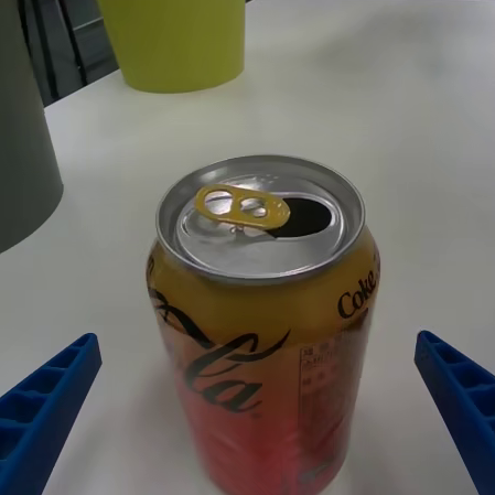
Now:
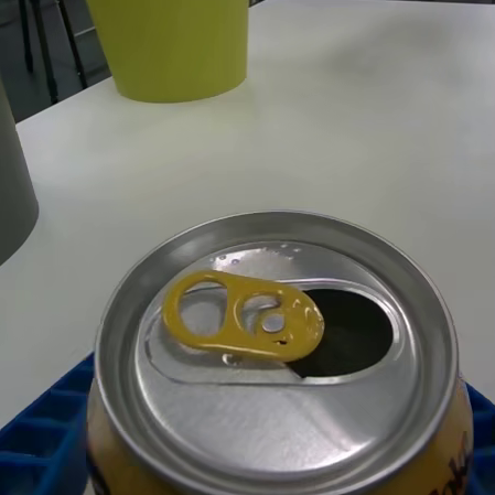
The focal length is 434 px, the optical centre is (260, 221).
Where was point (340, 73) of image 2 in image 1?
[330, 64]
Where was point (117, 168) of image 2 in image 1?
[129, 150]
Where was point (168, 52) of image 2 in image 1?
[172, 46]
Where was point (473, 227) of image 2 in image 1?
[440, 196]
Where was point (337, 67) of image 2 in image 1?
[328, 59]
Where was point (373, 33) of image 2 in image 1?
[363, 27]
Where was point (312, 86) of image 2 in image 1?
[304, 77]
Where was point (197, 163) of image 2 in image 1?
[201, 146]
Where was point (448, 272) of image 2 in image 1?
[415, 232]
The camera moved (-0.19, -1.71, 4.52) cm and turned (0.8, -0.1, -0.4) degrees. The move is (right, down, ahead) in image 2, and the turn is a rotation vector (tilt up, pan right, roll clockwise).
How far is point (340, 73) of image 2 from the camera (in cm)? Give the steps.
Same point in image 1: (330, 64)
Lens distortion: small
Without the rotation = (330, 64) rotated by (-0.8, 0.1, 0.4) degrees = (331, 71)
Parallax in x = 331 - 340 = -9 px, too small to triangulate
Depth by eye ≈ 52.5 cm
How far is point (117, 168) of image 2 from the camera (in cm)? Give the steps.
Same point in image 1: (129, 150)
Lens distortion: small
Without the rotation = (129, 150) rotated by (-0.8, 0.1, 0.4) degrees = (131, 155)
Parallax in x = 131 - 117 = 14 px
Pixels from centre = 131 - 260 = -129 px
Depth = (focal length × move right - pixels from centre × move ahead) / parallax = (434 × (-0.19) - (-129) × 4.52) / 14 = (-82.46 - (-583.08)) / 14 = 500.62 / 14 = 35.8 cm
